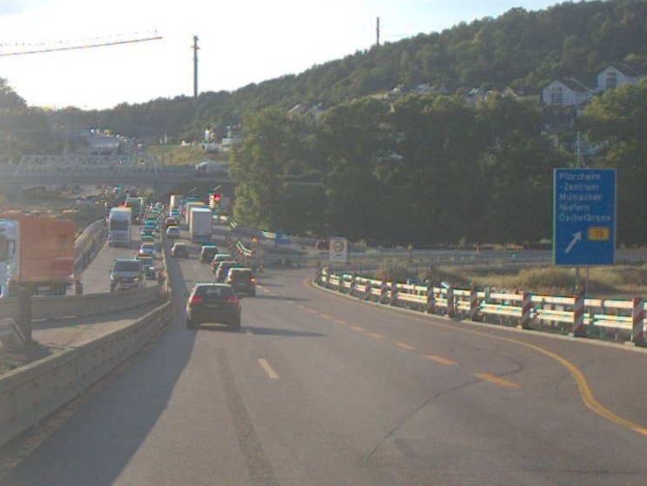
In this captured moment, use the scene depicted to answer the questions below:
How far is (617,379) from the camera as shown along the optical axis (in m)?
26.3

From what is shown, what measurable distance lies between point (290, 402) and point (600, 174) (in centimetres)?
2975

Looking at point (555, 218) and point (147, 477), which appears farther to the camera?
point (555, 218)

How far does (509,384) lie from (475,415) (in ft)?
18.7

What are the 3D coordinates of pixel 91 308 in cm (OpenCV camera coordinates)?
(-917, 250, 5564)

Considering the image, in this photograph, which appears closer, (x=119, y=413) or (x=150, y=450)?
(x=150, y=450)

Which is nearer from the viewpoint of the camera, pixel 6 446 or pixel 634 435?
pixel 6 446

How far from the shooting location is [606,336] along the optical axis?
1683 inches

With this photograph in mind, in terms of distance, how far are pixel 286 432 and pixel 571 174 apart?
32721 millimetres

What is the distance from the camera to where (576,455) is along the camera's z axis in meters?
13.7

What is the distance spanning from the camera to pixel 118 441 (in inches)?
554

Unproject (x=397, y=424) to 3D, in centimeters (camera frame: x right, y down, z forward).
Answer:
(84, 198, 1636)

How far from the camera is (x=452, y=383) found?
23.2 m

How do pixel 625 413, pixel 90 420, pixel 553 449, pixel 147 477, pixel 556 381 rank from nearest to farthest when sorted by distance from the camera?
1. pixel 147 477
2. pixel 553 449
3. pixel 90 420
4. pixel 625 413
5. pixel 556 381

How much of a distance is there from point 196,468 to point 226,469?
27cm

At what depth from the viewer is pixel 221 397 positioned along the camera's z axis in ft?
63.0

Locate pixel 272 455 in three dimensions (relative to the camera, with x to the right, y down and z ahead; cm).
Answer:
(-48, 189, 1321)

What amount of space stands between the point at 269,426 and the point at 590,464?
160 inches

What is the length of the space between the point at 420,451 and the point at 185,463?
2488mm

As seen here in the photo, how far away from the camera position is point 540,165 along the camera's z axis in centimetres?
4645

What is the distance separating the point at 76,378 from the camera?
18344 mm

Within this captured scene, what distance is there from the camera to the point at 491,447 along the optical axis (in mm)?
14181

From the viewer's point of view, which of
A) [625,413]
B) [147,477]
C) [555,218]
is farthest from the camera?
[555,218]
